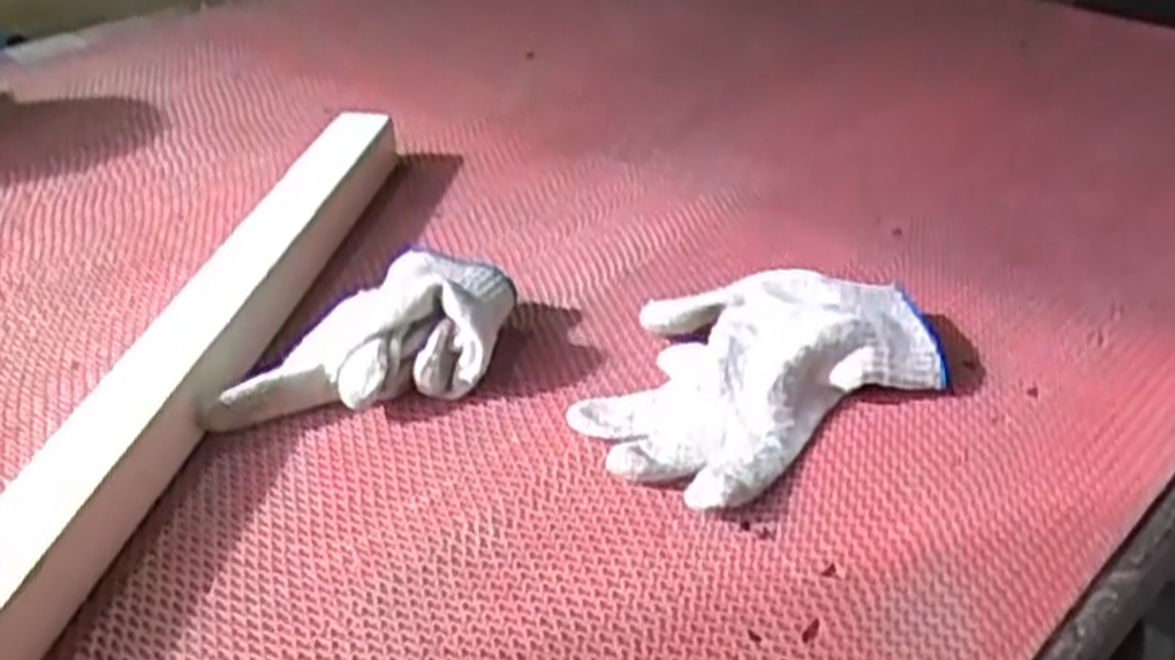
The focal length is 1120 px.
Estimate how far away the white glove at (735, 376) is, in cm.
53.2
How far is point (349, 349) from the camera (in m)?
0.515
